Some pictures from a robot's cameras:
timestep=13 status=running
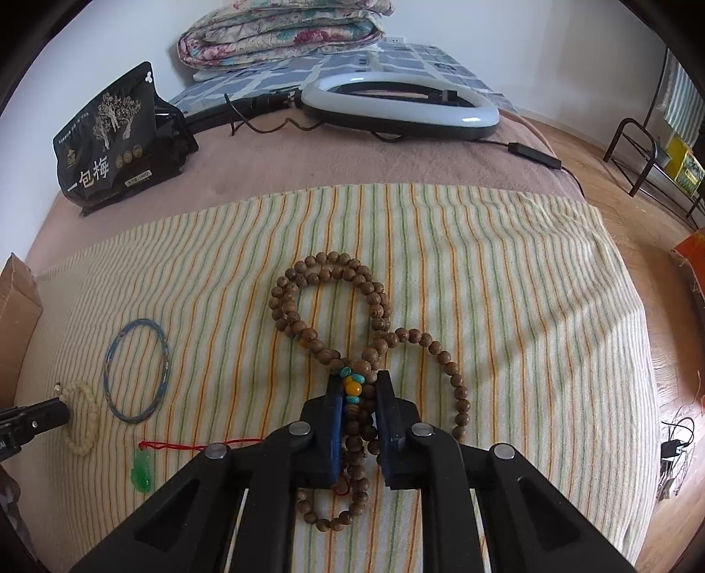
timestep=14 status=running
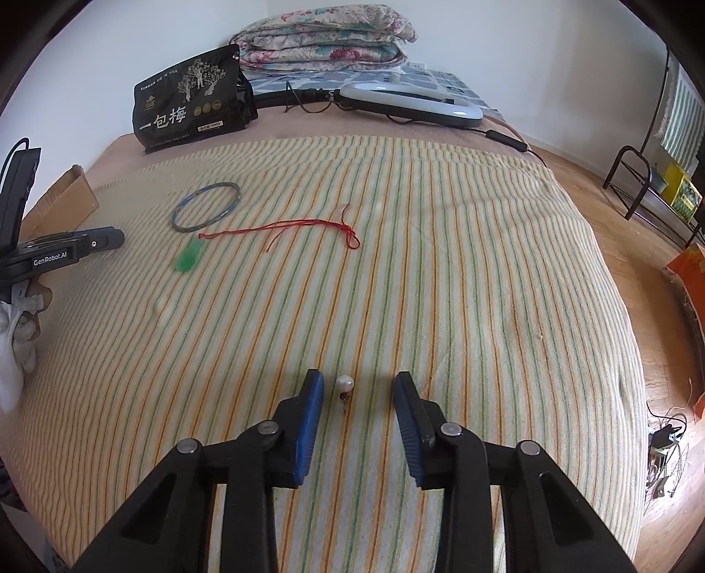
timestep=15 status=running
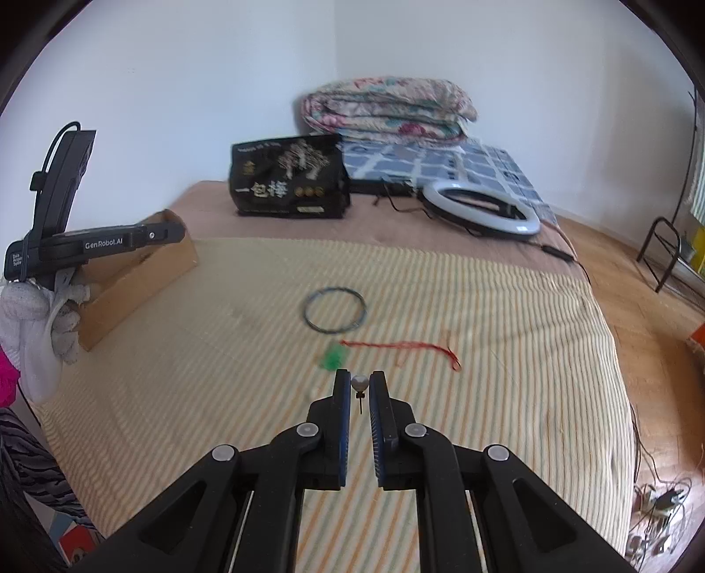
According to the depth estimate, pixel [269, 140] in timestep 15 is 41.4 centimeters from the camera.
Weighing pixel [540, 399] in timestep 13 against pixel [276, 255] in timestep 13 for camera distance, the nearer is pixel [540, 399] in timestep 13.
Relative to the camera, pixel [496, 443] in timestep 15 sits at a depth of 18.8 centimeters.
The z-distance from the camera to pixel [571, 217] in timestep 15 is 126.4 centimeters.
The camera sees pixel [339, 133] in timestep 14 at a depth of 29.5 centimeters.
